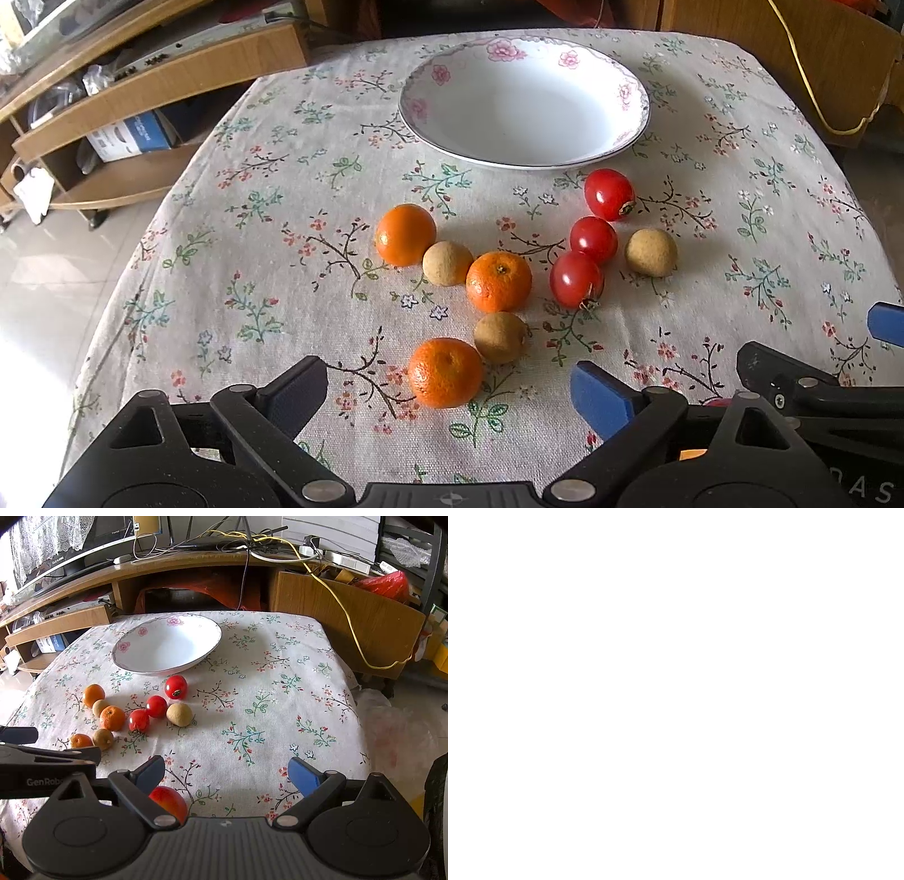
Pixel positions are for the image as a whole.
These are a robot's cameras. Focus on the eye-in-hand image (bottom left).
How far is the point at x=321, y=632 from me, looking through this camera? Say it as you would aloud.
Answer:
thirty-seven centimetres
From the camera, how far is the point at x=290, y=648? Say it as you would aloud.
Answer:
thirty-four centimetres
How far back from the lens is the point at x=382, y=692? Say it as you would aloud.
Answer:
sixty-three centimetres
